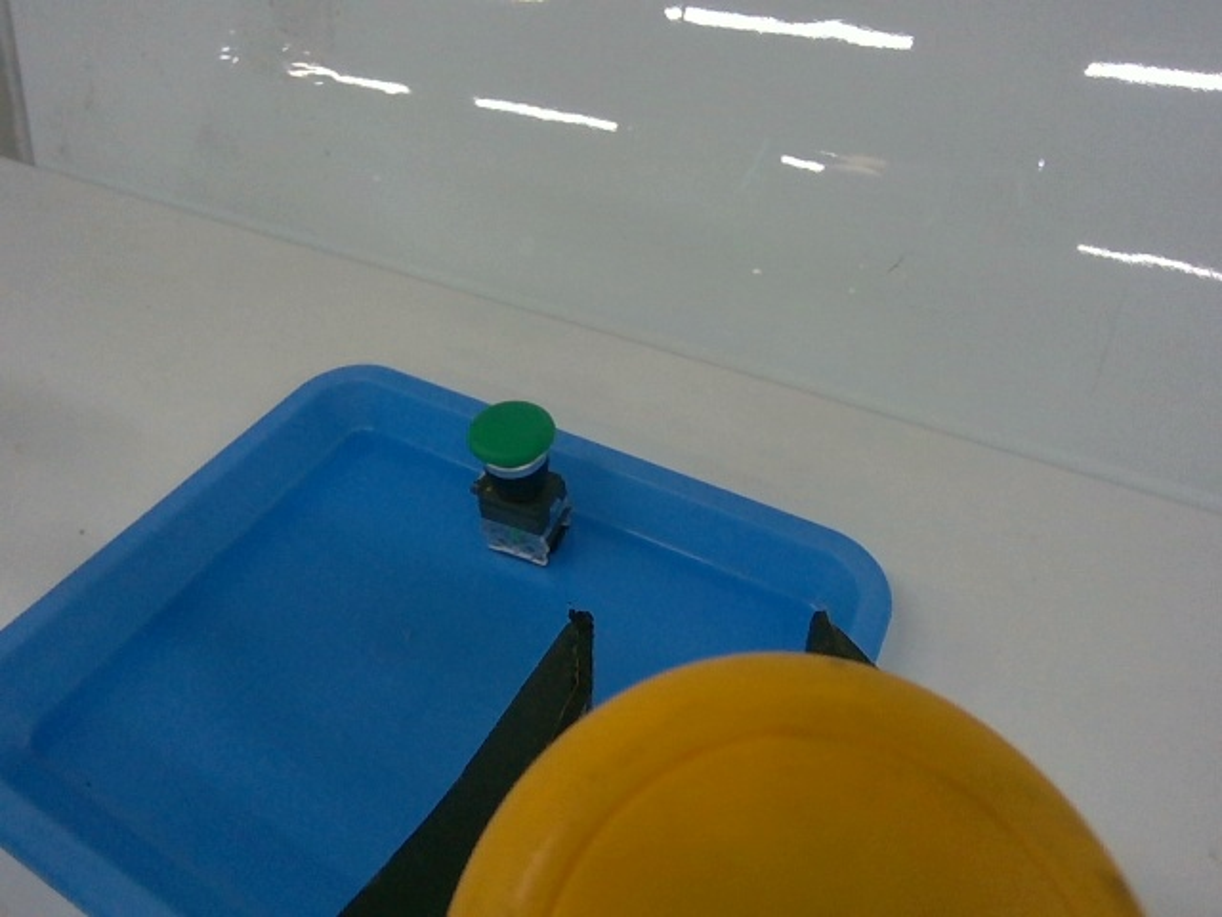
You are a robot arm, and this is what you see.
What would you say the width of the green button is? The green button measures 1.4 inches across.
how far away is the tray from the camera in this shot In camera coordinates, the tray has a depth of 12.9 inches.
